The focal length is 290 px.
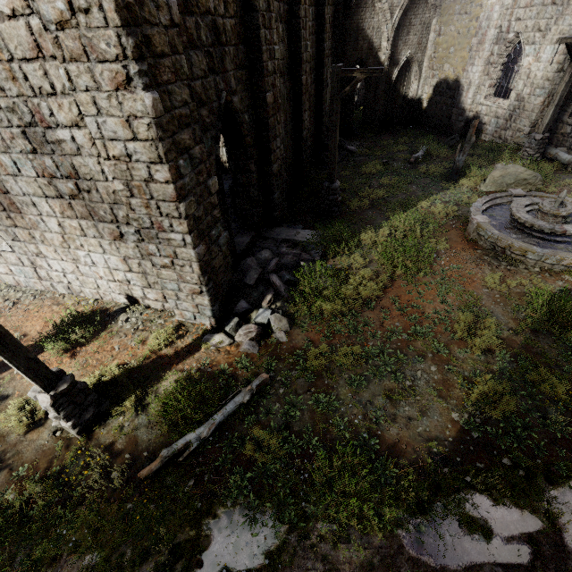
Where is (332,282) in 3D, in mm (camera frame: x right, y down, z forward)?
(1228, -83, 7629)

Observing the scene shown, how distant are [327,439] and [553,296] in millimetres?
6625

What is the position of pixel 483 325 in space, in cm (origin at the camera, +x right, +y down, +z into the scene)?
(433, 87, 629)

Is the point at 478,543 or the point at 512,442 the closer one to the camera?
the point at 478,543

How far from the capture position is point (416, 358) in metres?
6.09

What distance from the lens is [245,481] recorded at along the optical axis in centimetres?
467

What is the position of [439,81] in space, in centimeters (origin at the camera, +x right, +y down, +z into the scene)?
(1097, -1462, 2047)

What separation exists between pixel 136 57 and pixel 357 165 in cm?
1374

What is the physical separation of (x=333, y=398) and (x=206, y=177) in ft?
16.7

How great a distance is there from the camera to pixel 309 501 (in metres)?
4.40

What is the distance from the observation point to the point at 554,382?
530 cm

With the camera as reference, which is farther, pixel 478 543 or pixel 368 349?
pixel 368 349

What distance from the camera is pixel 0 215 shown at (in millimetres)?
7379

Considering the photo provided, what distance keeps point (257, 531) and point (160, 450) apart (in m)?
2.19

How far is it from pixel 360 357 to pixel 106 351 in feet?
19.9

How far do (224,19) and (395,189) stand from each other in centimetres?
914

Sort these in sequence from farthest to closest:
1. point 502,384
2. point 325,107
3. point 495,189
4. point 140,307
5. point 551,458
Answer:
point 325,107
point 495,189
point 140,307
point 502,384
point 551,458

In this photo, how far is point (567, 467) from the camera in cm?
445

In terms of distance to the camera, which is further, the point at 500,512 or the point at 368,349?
the point at 368,349

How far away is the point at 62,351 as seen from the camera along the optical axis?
7188 millimetres

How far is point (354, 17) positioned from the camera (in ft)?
58.5

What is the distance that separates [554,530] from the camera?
3.87 meters

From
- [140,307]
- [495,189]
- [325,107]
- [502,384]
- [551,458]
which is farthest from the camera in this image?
[325,107]
